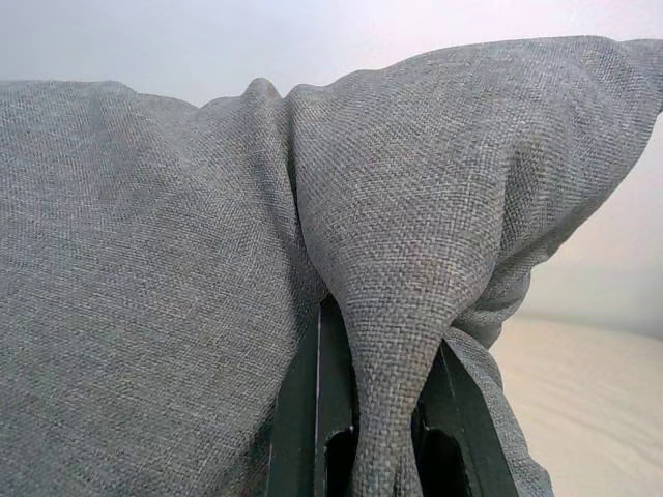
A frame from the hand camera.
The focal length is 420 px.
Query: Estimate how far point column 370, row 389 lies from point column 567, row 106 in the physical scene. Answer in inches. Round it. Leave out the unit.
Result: 3
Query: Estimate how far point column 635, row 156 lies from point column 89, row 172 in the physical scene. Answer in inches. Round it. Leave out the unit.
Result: 6
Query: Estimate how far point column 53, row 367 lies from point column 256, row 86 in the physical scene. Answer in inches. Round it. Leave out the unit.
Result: 4
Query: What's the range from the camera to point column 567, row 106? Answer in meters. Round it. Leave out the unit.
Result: 0.10
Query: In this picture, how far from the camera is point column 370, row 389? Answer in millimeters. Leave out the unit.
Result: 66
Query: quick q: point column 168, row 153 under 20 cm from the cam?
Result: Yes.
